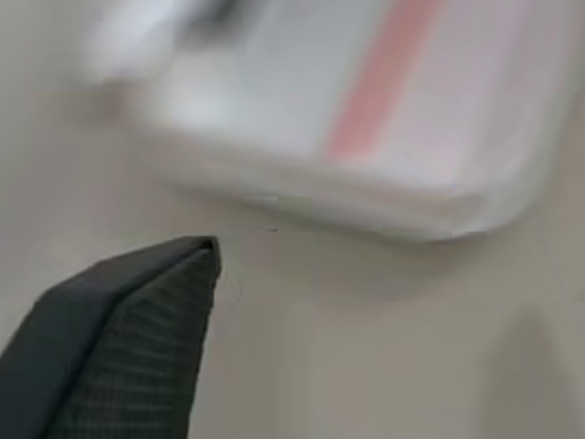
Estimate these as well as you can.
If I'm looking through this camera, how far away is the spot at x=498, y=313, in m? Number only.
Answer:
0.16
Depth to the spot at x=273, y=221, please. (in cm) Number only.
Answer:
18
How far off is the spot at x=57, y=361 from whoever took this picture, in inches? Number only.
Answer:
3
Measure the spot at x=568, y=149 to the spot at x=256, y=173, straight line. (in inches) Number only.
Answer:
3
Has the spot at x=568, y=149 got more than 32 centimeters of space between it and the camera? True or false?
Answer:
false
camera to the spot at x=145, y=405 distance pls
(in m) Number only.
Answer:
0.08
